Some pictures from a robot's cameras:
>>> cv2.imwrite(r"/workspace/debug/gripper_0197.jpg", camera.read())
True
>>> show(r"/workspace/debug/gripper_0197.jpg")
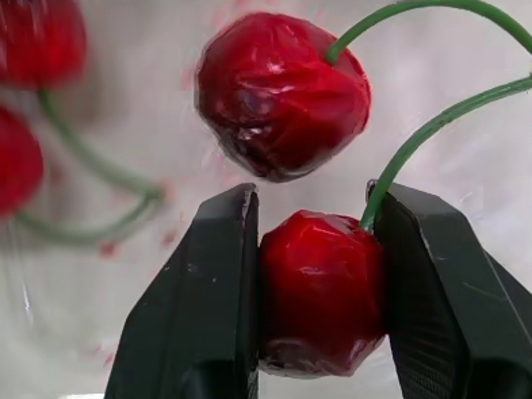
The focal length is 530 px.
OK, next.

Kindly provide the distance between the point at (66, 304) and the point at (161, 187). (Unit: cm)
The actual distance between the point at (66, 304) and the point at (161, 187) is close to 4.0 centimetres.

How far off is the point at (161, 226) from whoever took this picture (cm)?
The range from the camera to the point at (161, 226) is 14.3 centimetres.

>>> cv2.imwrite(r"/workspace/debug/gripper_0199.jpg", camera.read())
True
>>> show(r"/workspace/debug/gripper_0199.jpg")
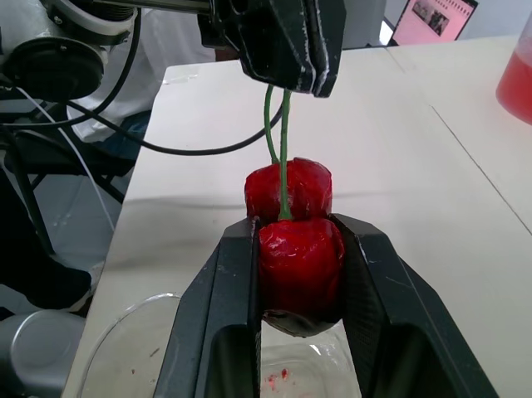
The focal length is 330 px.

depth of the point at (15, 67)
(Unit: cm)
Judging by eye, the point at (15, 67) is 22.0 centimetres from the camera.

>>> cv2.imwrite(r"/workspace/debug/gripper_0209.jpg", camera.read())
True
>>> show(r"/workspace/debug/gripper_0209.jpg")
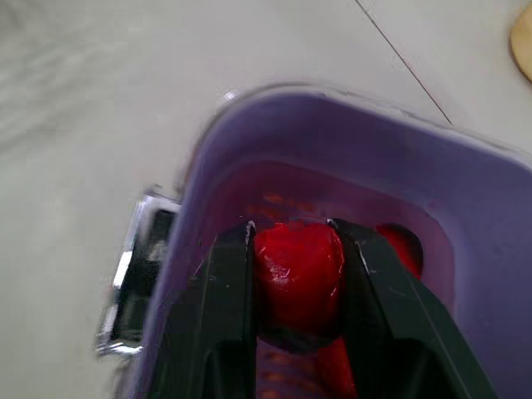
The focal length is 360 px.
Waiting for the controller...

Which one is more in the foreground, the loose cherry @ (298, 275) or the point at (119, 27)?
Between the loose cherry @ (298, 275) and the point at (119, 27), the one more in the foreground is the loose cherry @ (298, 275).

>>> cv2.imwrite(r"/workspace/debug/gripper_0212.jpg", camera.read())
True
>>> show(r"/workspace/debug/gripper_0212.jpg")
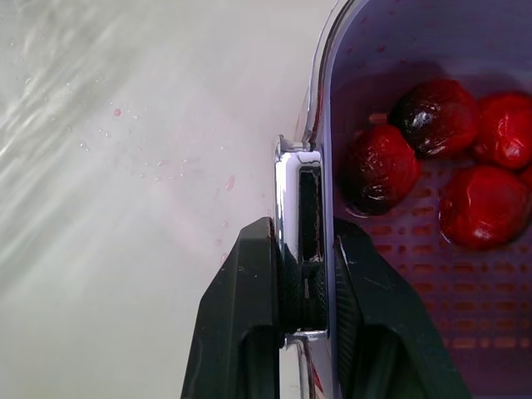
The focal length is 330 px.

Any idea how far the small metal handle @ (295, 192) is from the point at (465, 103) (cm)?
The point at (465, 103) lies at a distance from the small metal handle @ (295, 192) of about 8.4 centimetres.

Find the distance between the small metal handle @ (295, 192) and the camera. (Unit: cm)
Measured from the camera, the small metal handle @ (295, 192) is 7.2 centimetres away.

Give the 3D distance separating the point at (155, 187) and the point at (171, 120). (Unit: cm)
The point at (155, 187) and the point at (171, 120) are 3.1 centimetres apart.

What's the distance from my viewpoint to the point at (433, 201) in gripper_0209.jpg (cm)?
Looking through the camera, the point at (433, 201) in gripper_0209.jpg is about 16.2 centimetres away.

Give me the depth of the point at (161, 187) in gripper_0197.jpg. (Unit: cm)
The distance between the lens and the point at (161, 187) in gripper_0197.jpg is 14.2 centimetres.

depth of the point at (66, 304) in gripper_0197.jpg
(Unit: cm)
The depth at the point at (66, 304) in gripper_0197.jpg is 14.3 centimetres.

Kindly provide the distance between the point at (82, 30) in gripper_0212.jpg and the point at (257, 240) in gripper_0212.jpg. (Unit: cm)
From the point at (82, 30) in gripper_0212.jpg to the point at (257, 240) in gripper_0212.jpg it is 13.7 centimetres.

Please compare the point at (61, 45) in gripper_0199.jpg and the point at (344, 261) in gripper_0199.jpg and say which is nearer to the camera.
From the camera's viewpoint, the closer of the point at (61, 45) in gripper_0199.jpg and the point at (344, 261) in gripper_0199.jpg is the point at (344, 261) in gripper_0199.jpg.

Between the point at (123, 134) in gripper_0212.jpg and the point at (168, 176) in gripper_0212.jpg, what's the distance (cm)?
The distance separating the point at (123, 134) in gripper_0212.jpg and the point at (168, 176) in gripper_0212.jpg is roughly 2.8 centimetres.

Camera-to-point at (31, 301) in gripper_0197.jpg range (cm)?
From the lens, the point at (31, 301) in gripper_0197.jpg is about 14.1 centimetres away.

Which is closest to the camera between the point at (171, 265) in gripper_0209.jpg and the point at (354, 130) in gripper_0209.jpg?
When the point at (171, 265) in gripper_0209.jpg and the point at (354, 130) in gripper_0209.jpg are compared by distance to the camera, the closer is the point at (171, 265) in gripper_0209.jpg.

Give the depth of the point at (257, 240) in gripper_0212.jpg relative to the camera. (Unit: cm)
Along the camera's viewing axis, the point at (257, 240) in gripper_0212.jpg is 7.9 centimetres out.

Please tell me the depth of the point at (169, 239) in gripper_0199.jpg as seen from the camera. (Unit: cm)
Measured from the camera, the point at (169, 239) in gripper_0199.jpg is 31.3 centimetres away.

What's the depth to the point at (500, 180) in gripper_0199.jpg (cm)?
The point at (500, 180) in gripper_0199.jpg is at a depth of 33.8 centimetres.

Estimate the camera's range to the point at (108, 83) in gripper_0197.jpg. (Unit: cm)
The depth at the point at (108, 83) in gripper_0197.jpg is 13.6 centimetres.

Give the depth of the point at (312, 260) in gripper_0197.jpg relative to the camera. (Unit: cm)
The z-distance from the camera to the point at (312, 260) in gripper_0197.jpg is 8.0 centimetres.

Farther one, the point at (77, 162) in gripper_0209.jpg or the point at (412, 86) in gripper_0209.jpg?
As for the point at (77, 162) in gripper_0209.jpg and the point at (412, 86) in gripper_0209.jpg, the farther away is the point at (412, 86) in gripper_0209.jpg.

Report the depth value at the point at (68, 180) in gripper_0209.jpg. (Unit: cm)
The camera's distance to the point at (68, 180) in gripper_0209.jpg comes out to 16.8 centimetres.

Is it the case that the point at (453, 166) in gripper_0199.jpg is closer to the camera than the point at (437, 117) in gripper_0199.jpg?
yes

